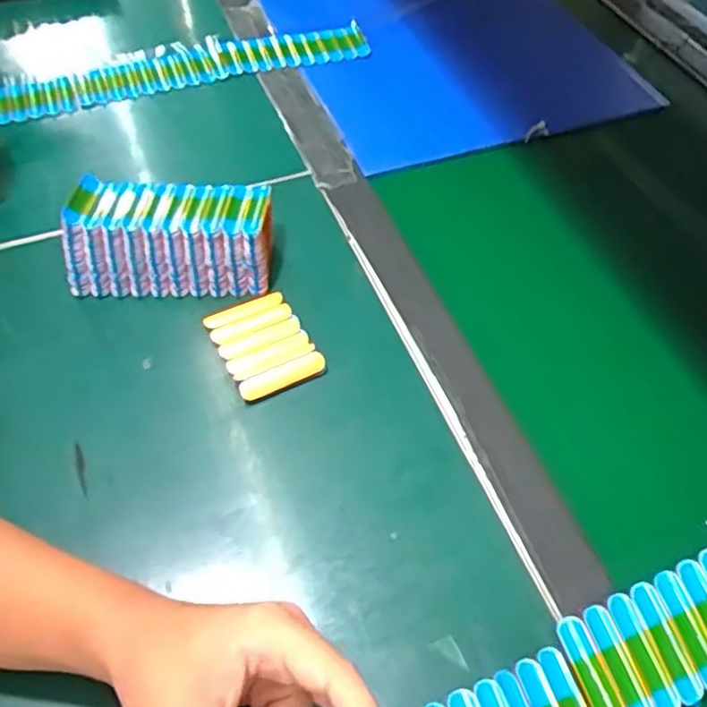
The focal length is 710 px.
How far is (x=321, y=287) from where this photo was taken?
56.2 centimetres

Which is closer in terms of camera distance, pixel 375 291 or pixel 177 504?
pixel 177 504

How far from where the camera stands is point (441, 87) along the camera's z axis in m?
0.85

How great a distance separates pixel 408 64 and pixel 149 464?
1.897 ft

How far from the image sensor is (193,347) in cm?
52.7

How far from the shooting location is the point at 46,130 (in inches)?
27.51

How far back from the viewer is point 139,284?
21.85 inches

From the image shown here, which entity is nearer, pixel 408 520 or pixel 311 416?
pixel 408 520

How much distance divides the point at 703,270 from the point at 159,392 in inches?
24.94

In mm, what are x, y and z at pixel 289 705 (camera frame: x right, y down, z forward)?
(-30, 167, 338)

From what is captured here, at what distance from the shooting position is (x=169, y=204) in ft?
1.90

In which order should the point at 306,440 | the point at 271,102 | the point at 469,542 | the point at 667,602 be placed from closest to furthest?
the point at 667,602
the point at 469,542
the point at 306,440
the point at 271,102

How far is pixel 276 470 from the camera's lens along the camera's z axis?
47.0cm

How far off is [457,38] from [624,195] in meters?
0.27

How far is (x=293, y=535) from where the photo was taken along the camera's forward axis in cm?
44.5

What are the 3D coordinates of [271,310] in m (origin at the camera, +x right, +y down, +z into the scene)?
(-0.063, -0.033, 0.549)

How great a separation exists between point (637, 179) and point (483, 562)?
1.666 ft

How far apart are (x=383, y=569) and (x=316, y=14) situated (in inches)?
34.22

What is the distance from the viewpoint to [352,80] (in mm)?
794

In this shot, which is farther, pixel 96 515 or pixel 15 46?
pixel 15 46

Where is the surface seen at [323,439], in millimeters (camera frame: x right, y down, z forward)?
(-20, 58, 482)

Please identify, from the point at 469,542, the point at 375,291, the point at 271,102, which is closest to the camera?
the point at 469,542

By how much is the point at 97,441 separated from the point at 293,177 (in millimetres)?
298
